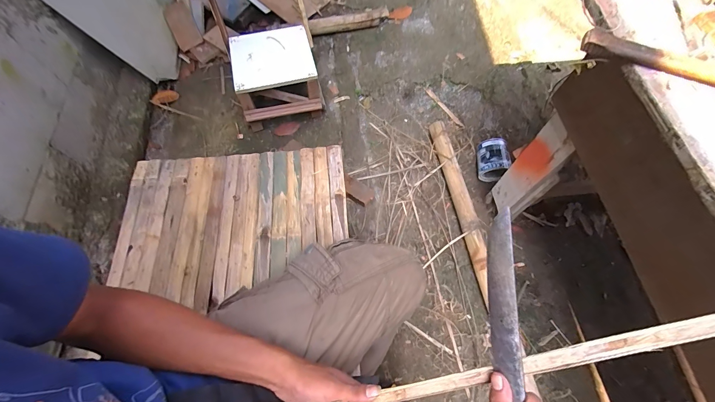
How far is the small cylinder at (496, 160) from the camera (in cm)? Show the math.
Edges: (494, 137), (494, 182)
True size ≈ 16.7 cm
Apparent size = 182 − 137 = 45 px
Focal length ≈ 310 px
Depth = focal length × true size ÷ apparent size = 310 × 16.7 ÷ 45 = 115.0 cm
